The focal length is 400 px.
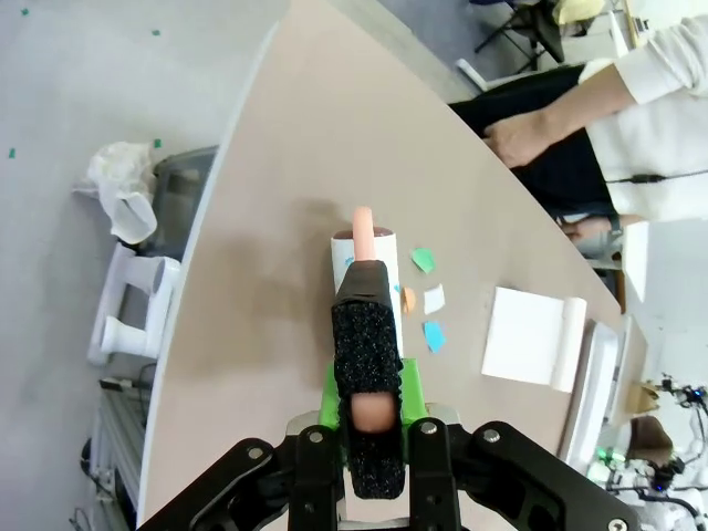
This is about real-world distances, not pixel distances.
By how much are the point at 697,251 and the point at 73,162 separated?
15.843 feet

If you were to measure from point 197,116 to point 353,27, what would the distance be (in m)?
0.88

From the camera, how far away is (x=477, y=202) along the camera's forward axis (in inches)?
15.89

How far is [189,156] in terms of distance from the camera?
2.763ft

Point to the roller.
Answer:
(364, 252)

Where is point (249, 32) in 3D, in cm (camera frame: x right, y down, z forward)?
(-35.2, -79.2, 104.3)

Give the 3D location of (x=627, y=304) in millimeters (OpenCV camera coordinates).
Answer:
(2875, 201, 3671)

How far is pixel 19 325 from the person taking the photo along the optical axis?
69.1cm

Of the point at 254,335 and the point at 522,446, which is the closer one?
the point at 522,446

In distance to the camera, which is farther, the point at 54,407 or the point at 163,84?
the point at 163,84

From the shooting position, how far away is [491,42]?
6.912ft

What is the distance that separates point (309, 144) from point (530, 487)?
0.24 meters

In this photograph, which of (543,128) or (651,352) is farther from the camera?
(651,352)

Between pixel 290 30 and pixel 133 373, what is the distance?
93.4 centimetres

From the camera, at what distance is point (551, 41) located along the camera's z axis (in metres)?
2.01

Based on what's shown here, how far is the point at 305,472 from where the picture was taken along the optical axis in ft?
0.30

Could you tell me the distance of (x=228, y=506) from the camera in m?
0.08

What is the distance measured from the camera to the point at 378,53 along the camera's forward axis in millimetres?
292

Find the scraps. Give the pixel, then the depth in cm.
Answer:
(426,302), 35.6 cm
